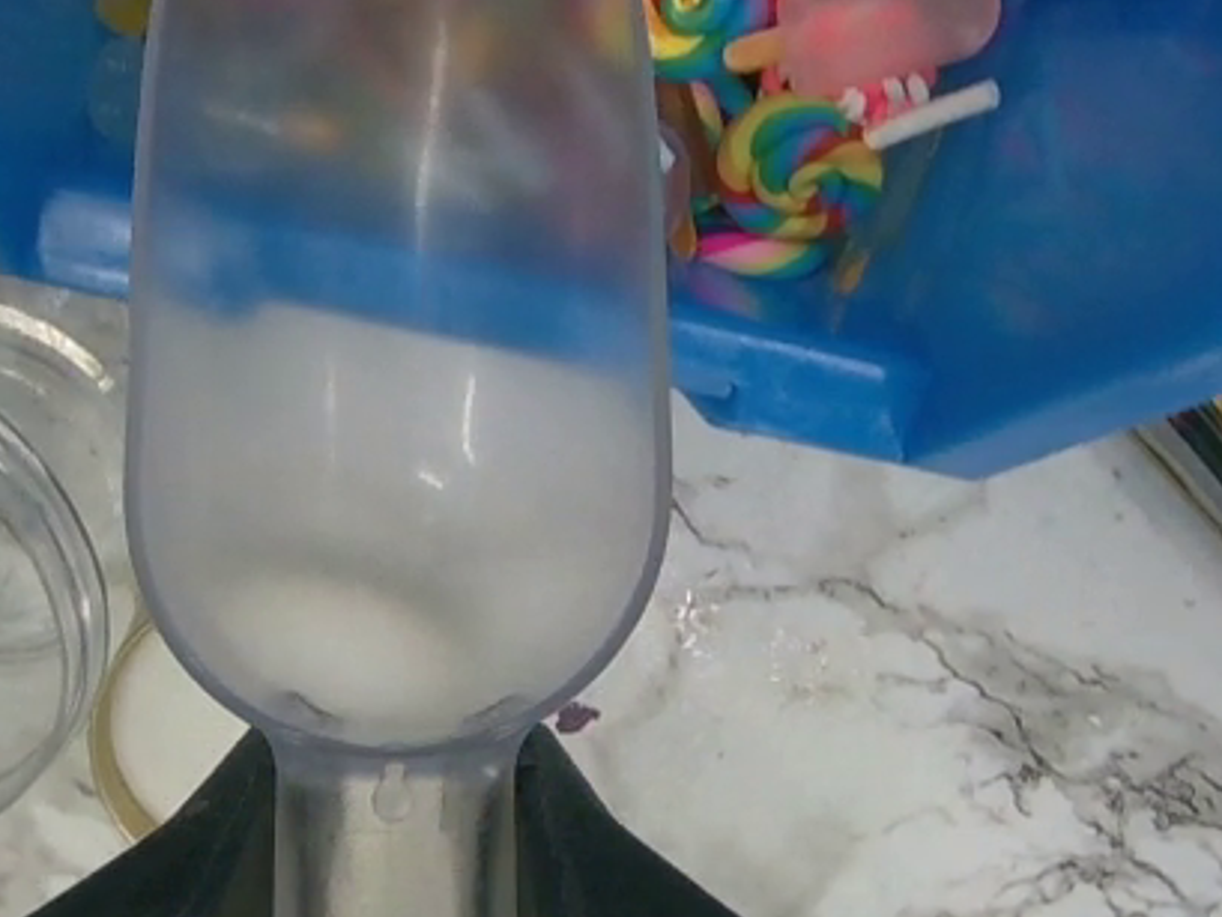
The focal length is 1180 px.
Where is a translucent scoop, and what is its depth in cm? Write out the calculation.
Location: (401, 443)
Edges: (144, 583), (649, 583)
Size in the image = 649 − 144 = 505 px
Physical size ≈ 5.3 cm
Distance from the camera = focal length × physical size / size in the image = 1180 × 5.3 / 505 = 12.4 cm
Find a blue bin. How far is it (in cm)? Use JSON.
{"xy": [1172, 225], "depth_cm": 12.2}
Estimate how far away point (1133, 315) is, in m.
0.126
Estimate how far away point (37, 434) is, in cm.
22.6
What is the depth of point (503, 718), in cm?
12.0
